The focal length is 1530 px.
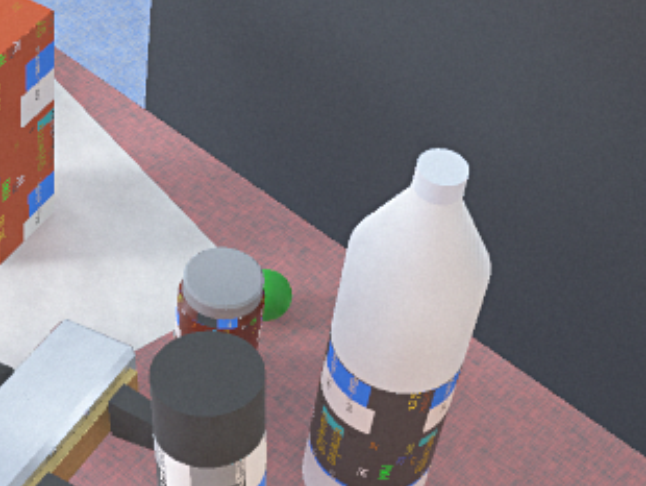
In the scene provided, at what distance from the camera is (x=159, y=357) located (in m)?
0.795

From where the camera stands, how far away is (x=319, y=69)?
1601 mm

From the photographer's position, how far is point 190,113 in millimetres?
1791

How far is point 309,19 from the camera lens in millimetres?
1570

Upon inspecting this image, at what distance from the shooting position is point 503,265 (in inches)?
62.13

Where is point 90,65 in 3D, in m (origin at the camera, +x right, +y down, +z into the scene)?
(-0.408, -0.311, 2.682)

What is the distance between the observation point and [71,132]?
1295mm

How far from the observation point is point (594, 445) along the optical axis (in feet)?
3.756

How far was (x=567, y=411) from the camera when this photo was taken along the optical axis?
116.3cm

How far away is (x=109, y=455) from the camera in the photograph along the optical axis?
3.554 feet

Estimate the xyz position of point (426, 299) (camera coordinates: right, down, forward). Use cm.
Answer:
(6.0, 3.3, 89.8)

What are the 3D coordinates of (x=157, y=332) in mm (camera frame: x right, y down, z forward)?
(-126, 68, 1163)
